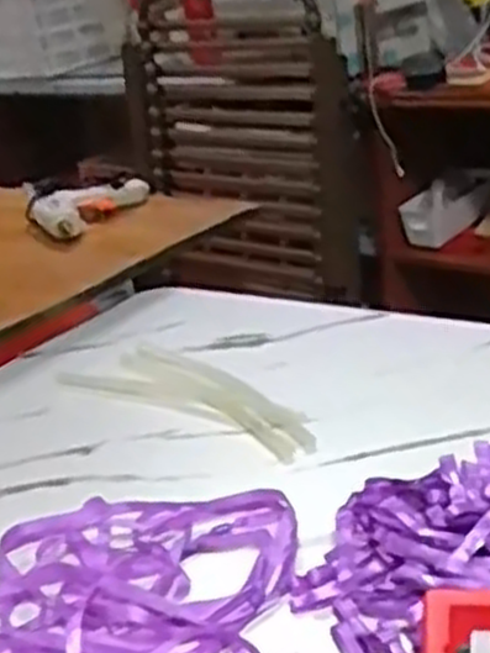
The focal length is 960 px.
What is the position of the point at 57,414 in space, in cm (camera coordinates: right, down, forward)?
(-18.0, 8.5, 93.2)

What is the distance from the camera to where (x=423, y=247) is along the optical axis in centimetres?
208.4

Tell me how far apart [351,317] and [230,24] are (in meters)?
1.321

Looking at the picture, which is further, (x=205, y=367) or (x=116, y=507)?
(x=205, y=367)

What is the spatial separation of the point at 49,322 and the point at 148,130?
4.072 ft

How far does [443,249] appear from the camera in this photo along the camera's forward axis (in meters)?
2.061

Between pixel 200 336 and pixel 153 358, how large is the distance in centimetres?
6.1

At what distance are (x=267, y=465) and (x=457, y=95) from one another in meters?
1.200

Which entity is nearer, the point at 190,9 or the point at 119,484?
the point at 119,484

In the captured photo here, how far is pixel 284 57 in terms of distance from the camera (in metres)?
2.186

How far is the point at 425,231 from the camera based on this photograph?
209.9cm

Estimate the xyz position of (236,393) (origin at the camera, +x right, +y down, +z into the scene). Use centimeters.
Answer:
(-0.8, 6.2, 89.0)

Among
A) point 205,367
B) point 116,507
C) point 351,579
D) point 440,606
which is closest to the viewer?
point 440,606

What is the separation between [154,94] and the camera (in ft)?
7.674

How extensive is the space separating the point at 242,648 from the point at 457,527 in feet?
0.521

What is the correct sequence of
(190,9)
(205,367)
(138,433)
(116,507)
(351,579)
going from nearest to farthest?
(351,579)
(116,507)
(138,433)
(205,367)
(190,9)

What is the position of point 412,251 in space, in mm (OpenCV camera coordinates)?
(355, -158, 2042)

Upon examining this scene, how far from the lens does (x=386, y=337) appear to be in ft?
3.203

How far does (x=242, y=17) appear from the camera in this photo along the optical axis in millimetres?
2149

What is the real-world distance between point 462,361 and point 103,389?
354 mm

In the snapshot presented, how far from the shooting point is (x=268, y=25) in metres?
2.122

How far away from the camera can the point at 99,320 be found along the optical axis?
1.164 metres

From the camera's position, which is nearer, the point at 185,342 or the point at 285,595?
the point at 285,595
